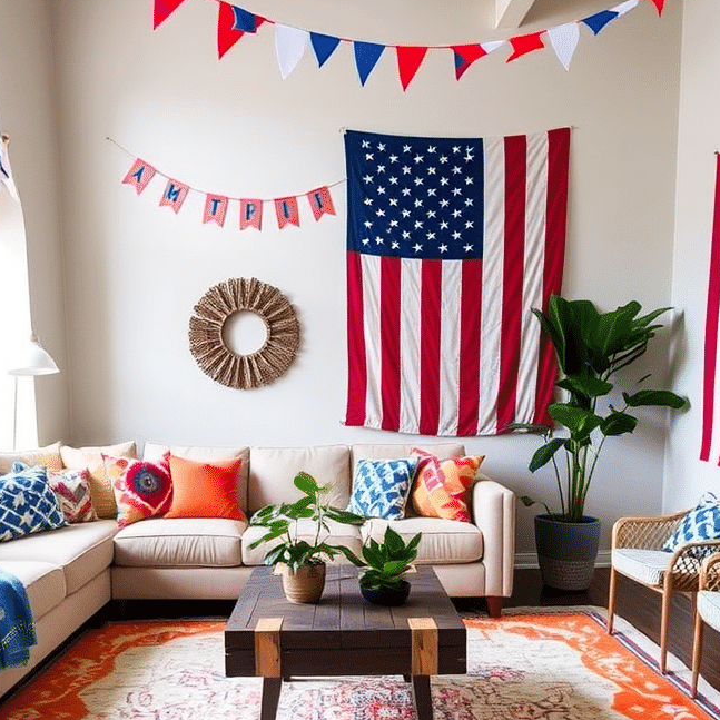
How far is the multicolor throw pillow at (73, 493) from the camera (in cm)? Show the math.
Edge pixels: (70, 470), (70, 524)
Real span ≈ 27.7 cm
Apparent span = 524 − 470 = 54 px
Focal length ≈ 820 px
Distance from the camera = focal length × real span ÷ apparent span = 820 × 27.7 ÷ 54 = 420.6 cm
